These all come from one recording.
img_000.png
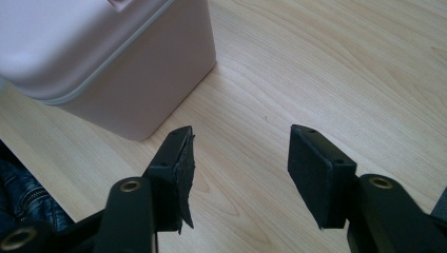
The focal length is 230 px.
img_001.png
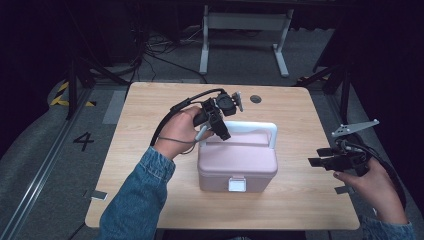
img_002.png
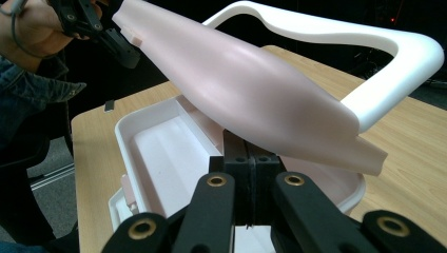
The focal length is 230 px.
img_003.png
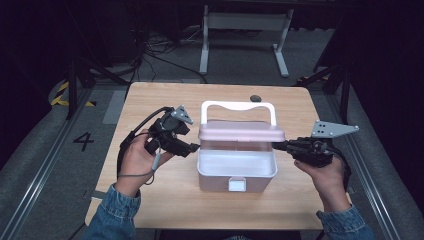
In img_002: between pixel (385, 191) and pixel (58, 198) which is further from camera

Pixel (58, 198) is more distant.

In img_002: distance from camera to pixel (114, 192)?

Approximately 35.0 cm.

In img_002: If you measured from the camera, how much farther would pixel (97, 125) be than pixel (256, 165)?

My estimate is 42.3 cm.

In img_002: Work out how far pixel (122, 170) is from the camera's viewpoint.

Pixel (122, 170) sits about 38.5 cm away.

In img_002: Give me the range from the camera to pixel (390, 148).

The camera is 34.8 cm from pixel (390, 148).

